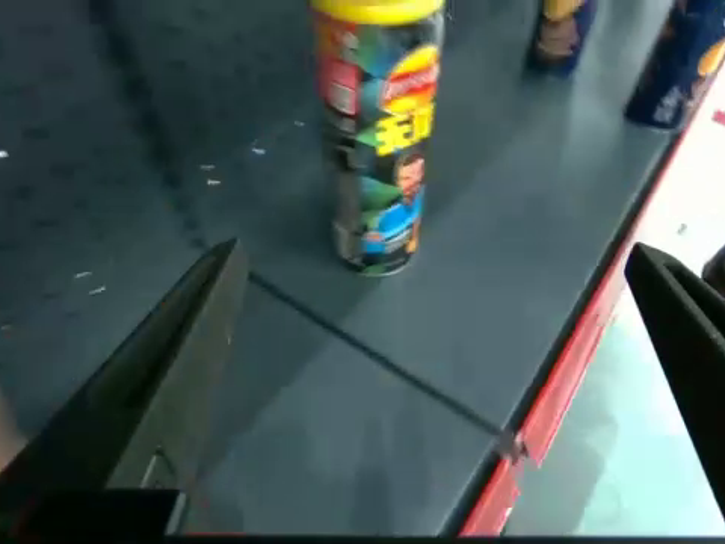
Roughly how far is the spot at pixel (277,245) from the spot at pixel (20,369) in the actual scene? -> Around 19.5 cm.
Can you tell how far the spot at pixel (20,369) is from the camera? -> Around 35.5 cm.
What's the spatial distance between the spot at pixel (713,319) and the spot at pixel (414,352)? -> Around 26.4 cm.
